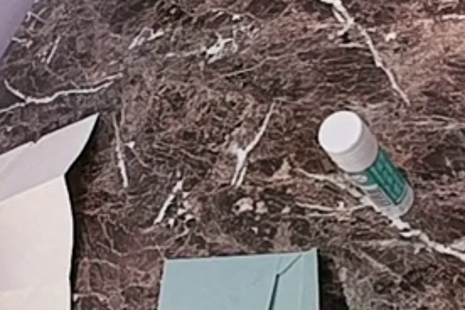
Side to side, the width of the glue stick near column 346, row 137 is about 2 cm.
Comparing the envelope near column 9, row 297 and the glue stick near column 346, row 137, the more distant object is the envelope.
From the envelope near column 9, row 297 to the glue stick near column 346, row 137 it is 37 cm.
